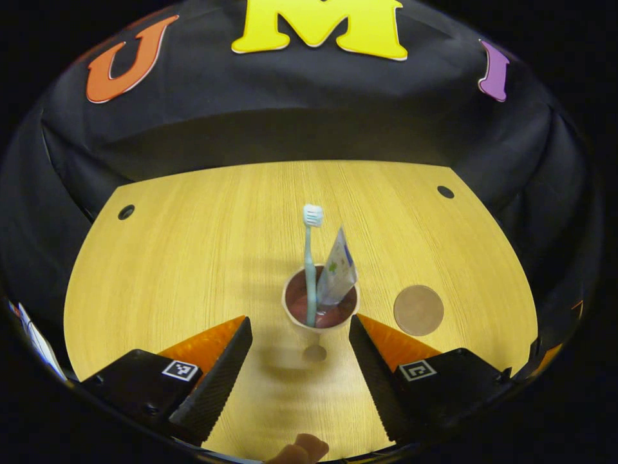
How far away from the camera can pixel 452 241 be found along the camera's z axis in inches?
13.18

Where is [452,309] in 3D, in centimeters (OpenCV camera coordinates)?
(22.3, 13.2, 24.0)

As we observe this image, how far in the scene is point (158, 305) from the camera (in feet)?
0.749

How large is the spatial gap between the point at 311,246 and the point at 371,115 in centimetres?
35.1

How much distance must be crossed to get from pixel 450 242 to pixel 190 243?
0.477 m

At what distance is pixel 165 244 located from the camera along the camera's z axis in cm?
30.4

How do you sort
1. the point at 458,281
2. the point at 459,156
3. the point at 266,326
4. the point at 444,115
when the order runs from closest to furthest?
the point at 266,326 → the point at 458,281 → the point at 444,115 → the point at 459,156

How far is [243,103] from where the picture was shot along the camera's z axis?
1.054ft

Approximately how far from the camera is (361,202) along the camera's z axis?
0.386 meters

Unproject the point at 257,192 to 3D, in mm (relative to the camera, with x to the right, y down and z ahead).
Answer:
(-107, -94, 410)

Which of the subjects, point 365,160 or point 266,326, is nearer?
point 266,326

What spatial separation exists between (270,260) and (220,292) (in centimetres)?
9.2

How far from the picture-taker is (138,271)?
0.259m

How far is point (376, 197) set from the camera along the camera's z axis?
398 mm

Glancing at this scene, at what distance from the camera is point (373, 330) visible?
0.118 metres

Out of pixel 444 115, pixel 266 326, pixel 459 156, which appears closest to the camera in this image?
pixel 266 326

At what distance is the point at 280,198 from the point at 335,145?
0.206 meters

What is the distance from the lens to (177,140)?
14.01 inches

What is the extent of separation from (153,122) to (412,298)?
2.046ft

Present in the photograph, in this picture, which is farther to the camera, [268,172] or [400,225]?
[268,172]

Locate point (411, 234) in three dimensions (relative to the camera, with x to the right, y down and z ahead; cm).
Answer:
(18.5, 0.3, 33.8)

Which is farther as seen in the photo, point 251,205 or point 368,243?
point 251,205

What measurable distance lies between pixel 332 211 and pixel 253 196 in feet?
0.532
